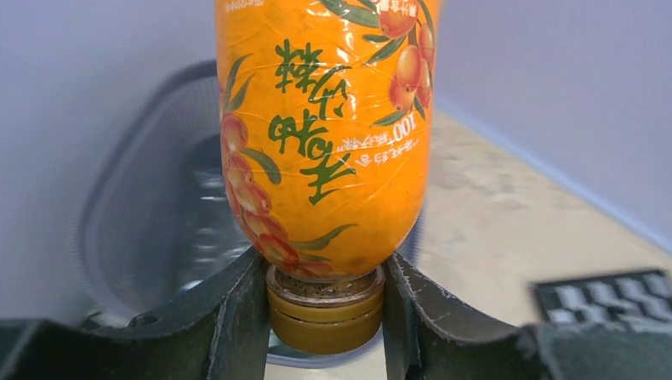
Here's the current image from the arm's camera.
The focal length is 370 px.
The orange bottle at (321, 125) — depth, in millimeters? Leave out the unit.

88

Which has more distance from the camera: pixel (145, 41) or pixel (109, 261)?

pixel (145, 41)

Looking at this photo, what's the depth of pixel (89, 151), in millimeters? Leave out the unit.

359

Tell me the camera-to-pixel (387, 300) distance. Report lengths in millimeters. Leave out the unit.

110

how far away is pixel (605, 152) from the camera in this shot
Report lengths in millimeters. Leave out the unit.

689

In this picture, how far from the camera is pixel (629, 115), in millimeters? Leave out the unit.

616

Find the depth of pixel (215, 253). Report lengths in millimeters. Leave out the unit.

456

